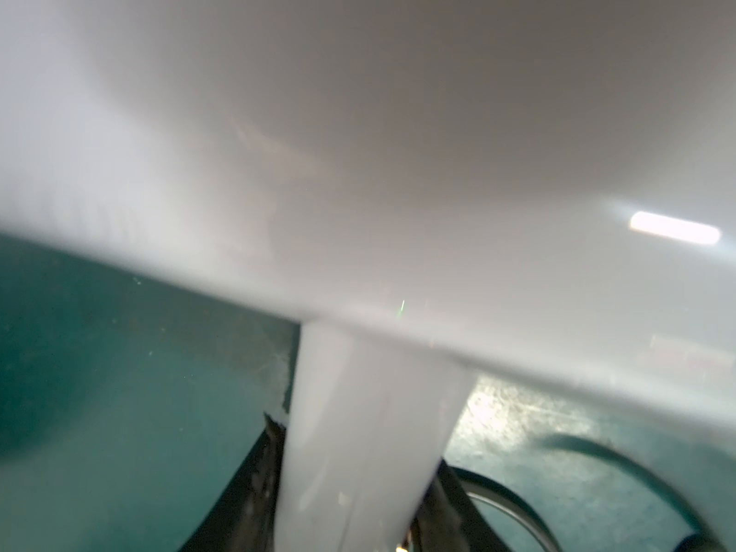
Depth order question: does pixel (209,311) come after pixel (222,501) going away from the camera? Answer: Yes
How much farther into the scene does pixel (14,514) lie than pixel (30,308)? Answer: That's about 4 centimetres.
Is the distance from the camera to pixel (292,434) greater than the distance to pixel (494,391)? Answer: No
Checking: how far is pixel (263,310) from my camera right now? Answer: That's 10 centimetres.
